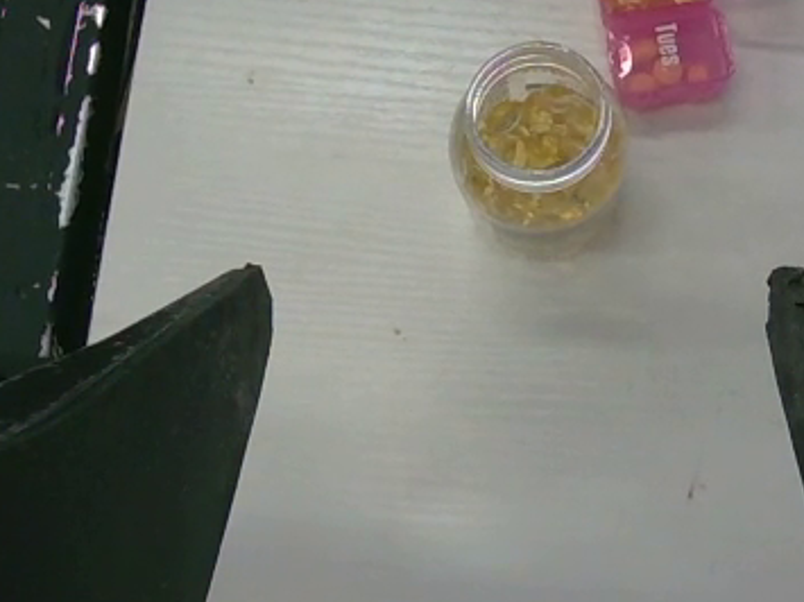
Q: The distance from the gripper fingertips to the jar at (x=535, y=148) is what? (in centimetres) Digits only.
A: 8.0
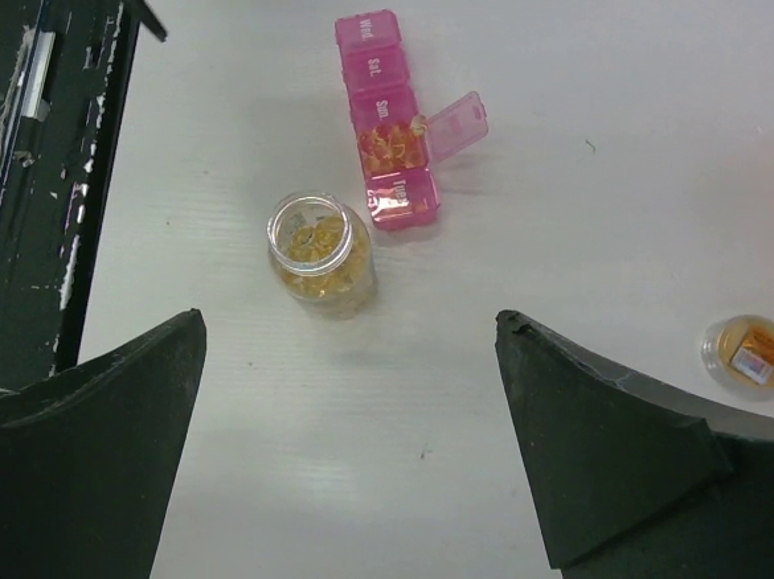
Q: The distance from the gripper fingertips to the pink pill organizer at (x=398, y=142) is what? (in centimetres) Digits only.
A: 17.6
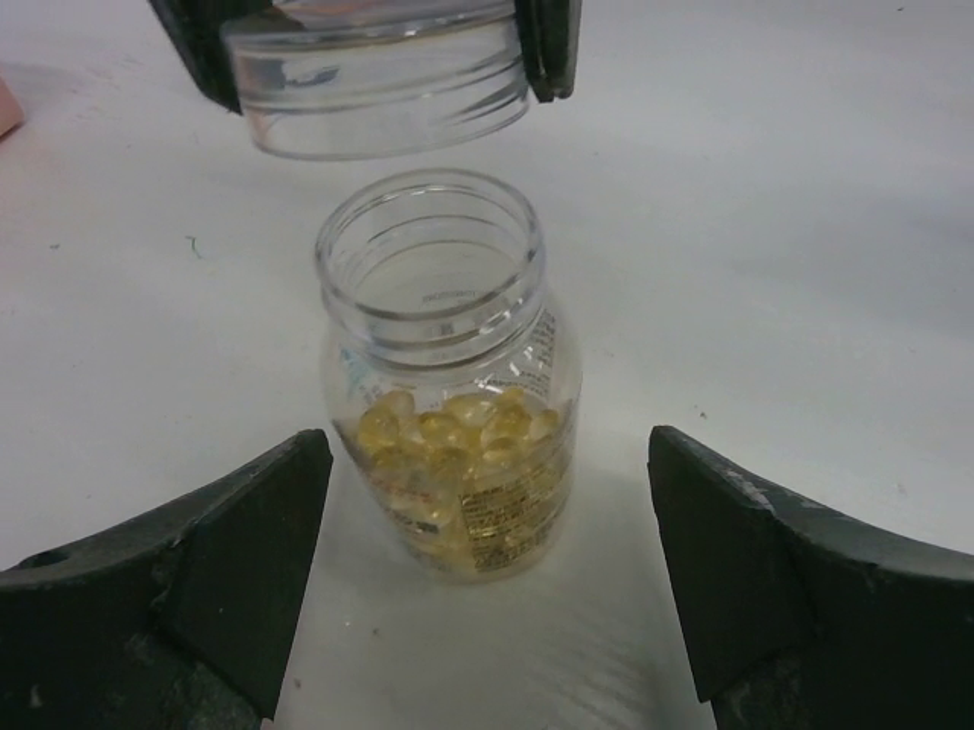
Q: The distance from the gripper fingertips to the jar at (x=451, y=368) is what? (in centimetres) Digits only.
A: 6.2
